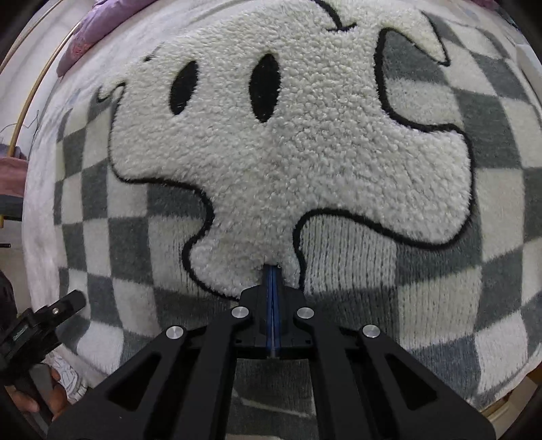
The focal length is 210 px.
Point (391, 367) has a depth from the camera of 5.1 cm.
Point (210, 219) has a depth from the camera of 11.8 cm.
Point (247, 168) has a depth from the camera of 11.0 cm.
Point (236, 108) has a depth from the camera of 10.6 cm.
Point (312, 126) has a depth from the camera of 10.0 cm.
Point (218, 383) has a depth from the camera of 4.4 cm.
